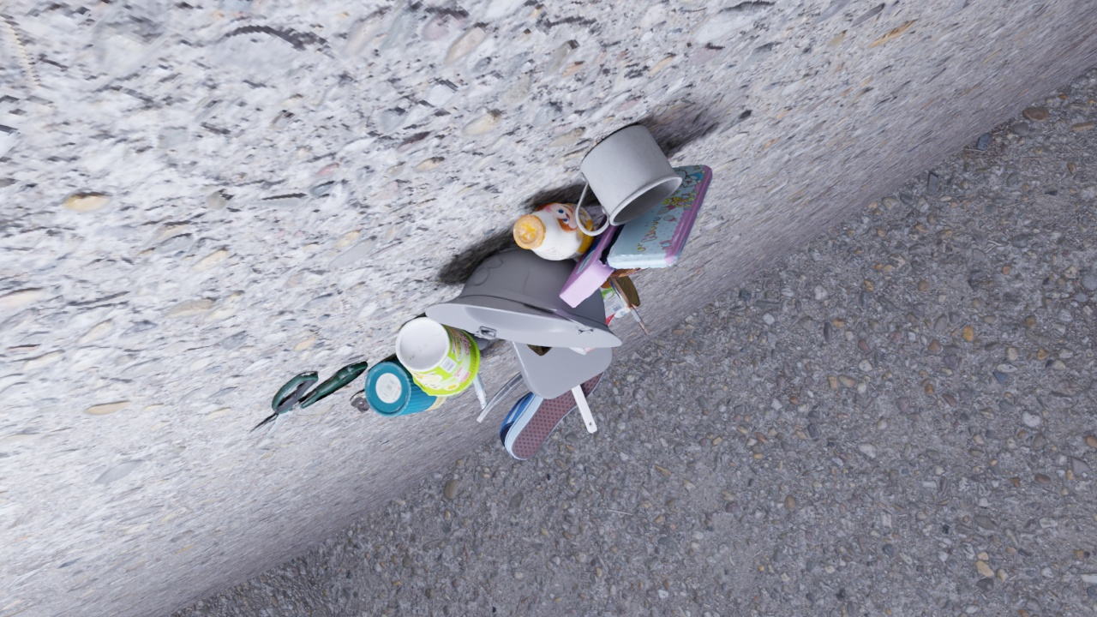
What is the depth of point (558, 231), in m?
0.814
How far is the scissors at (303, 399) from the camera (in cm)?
105.0
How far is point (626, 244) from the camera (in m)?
0.847
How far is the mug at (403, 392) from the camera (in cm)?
113.4
